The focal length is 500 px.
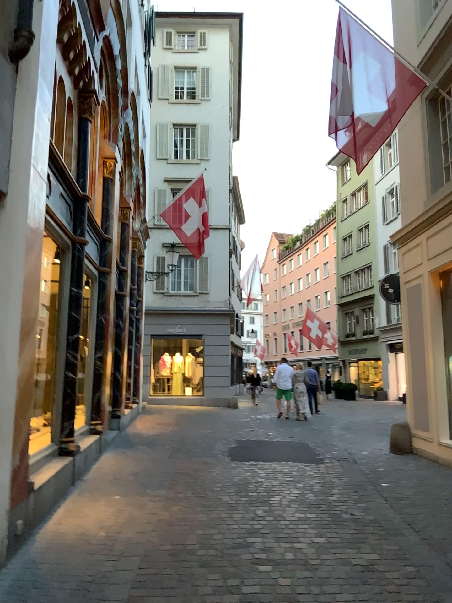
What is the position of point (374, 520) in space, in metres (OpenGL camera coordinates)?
(1.31, -1.98, -4.40)

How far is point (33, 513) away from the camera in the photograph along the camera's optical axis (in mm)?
4371

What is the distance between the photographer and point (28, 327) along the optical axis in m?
3.67

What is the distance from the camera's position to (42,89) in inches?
158

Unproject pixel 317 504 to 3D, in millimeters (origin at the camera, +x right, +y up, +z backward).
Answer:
(890, -2005, -4809)

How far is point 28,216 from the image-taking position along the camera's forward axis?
3570mm

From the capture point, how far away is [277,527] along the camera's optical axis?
4180mm

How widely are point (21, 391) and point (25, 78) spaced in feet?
7.27

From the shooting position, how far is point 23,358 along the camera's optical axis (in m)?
3.64

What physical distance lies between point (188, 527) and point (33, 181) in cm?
302

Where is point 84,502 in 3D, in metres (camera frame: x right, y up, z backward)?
(-1.35, -1.99, -4.84)

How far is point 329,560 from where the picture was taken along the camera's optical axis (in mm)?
3557

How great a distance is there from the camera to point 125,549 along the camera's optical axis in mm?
3773

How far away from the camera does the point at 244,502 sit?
487 cm
